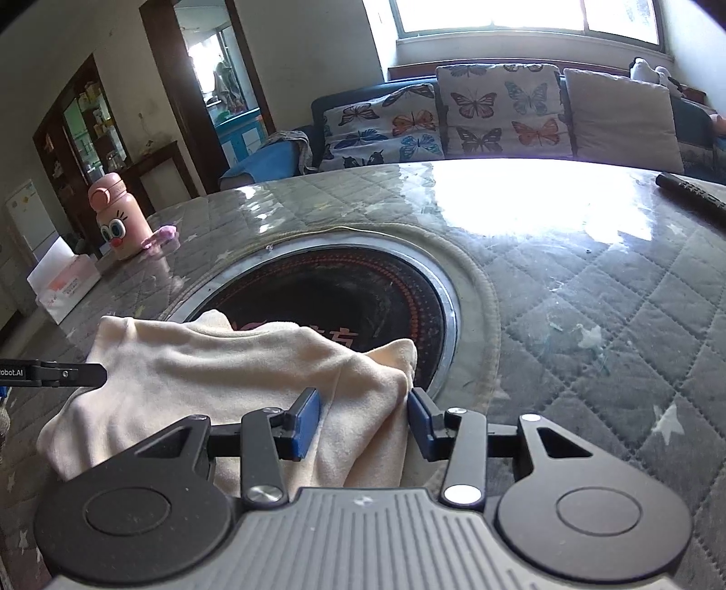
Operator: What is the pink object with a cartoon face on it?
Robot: It is a bottle.
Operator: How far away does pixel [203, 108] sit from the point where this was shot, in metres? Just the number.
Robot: 2.146
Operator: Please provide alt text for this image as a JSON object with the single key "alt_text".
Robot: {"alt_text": "Robotic gripper beside a cream cloth on a covered table in a living room"}
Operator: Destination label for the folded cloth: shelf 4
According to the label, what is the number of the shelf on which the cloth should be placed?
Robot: Shelf 4
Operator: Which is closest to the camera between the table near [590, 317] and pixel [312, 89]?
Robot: table near [590, 317]
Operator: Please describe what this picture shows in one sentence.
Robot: A black robotic gripper with blue-tipped fingers is positioned at a piece of cream fabric on a table with a quilted-pattern covering, with a sofa and cushions beneath a window in the background.
